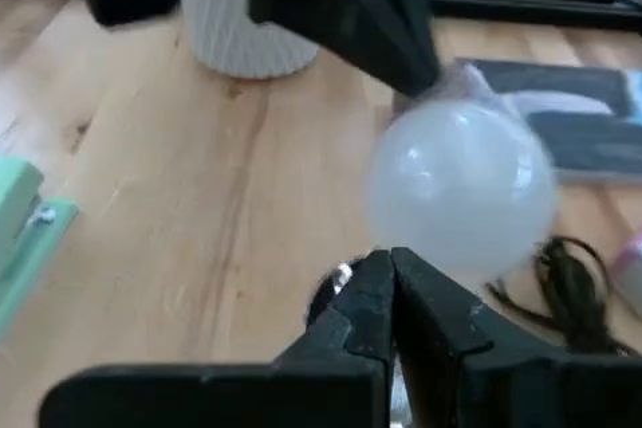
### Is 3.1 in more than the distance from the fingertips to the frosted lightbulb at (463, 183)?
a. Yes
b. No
a

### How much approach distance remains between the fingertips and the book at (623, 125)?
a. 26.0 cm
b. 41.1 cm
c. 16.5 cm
a

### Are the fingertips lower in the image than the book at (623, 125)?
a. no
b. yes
b

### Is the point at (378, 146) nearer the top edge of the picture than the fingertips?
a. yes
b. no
a

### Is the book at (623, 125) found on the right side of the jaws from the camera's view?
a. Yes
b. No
a

